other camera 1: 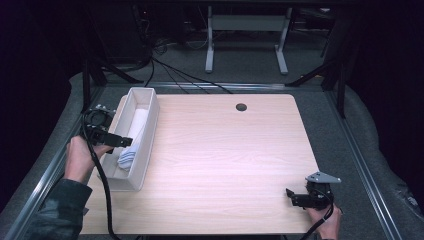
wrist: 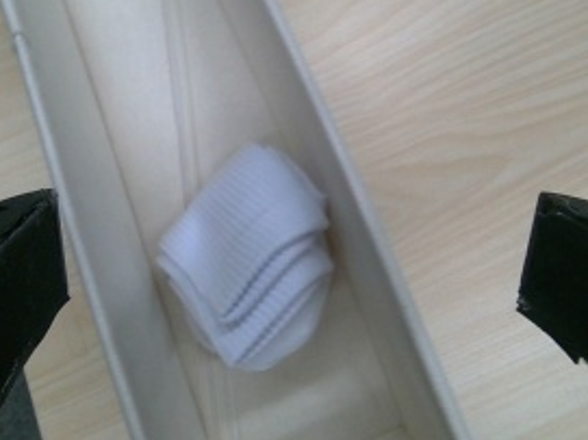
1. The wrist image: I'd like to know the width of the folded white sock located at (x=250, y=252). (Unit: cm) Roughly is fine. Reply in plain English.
Around 8 cm, I'd say.
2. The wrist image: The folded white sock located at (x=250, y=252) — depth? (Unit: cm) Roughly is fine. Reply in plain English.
Looks like 21 cm.
